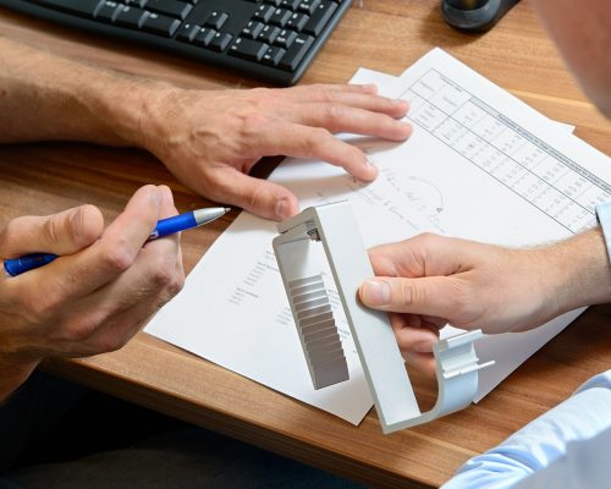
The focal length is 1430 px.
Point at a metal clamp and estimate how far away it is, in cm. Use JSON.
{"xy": [362, 322], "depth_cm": 85.7}
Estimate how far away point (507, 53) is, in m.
1.092
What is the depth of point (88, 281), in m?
0.874
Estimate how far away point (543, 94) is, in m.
1.058
